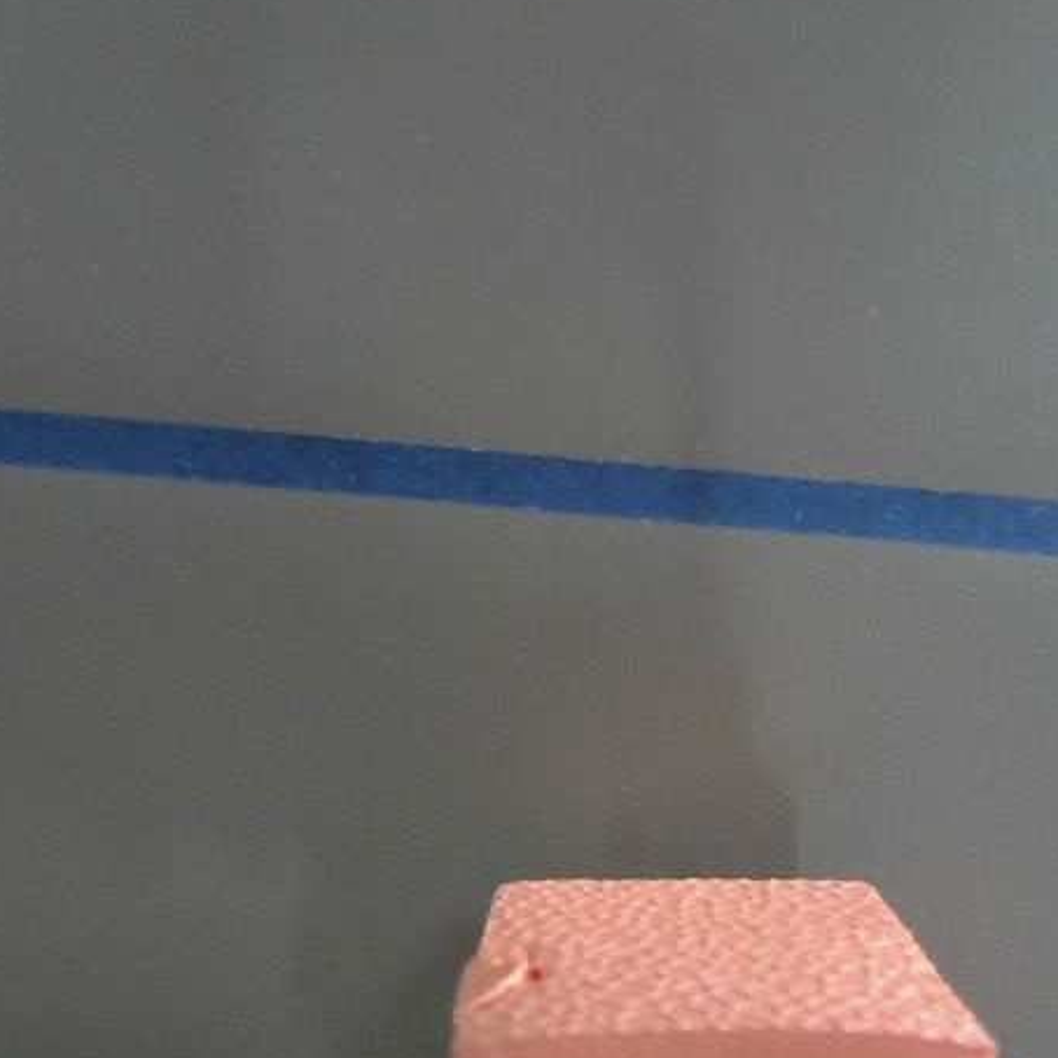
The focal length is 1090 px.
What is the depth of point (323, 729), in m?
0.187
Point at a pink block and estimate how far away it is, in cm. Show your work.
Location: (603, 982)
Opposite edges: (461, 982), (944, 982)
Span in pixels = 944 - 461 = 483 px
Actual span ~ 5.9 cm
Depth = focal length * actual span / span in pixels = 1090 * 5.9 / 483 = 13.3 cm
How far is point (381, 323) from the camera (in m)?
0.191
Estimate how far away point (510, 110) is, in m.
0.193
